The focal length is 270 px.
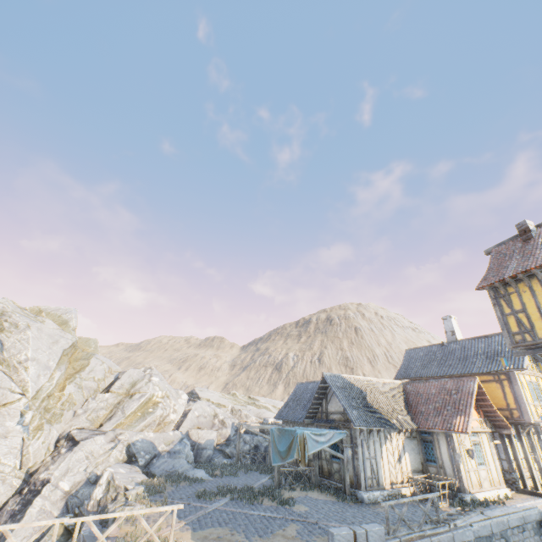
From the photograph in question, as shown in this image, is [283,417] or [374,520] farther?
[283,417]

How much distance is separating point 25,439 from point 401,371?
29.2 metres

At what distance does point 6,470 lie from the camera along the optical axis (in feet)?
53.1

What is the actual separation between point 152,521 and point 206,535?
8.58ft

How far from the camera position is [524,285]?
1224 centimetres

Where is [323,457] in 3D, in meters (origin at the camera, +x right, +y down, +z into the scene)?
(3.32, 11.91, 17.28)

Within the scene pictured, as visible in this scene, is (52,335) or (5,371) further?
(52,335)

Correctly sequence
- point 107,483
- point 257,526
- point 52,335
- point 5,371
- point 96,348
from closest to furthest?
point 257,526, point 107,483, point 5,371, point 52,335, point 96,348

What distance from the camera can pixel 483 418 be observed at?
17.4 metres

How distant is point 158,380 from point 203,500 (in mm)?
15076

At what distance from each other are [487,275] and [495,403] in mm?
10808

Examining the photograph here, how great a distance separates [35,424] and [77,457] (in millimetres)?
4109

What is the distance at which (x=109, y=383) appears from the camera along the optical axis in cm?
2608

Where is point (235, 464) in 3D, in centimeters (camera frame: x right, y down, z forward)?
(-280, 1503, 2105)

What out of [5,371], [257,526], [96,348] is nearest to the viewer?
[257,526]

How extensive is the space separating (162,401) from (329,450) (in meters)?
16.1

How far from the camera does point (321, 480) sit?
1661 centimetres

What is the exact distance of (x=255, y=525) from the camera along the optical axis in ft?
35.2

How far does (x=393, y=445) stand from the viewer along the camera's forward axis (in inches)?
645

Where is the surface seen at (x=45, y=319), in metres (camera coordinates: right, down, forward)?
(-20.00, 4.32, 24.02)

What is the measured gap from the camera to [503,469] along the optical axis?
58.6 ft

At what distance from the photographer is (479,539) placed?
11414 millimetres
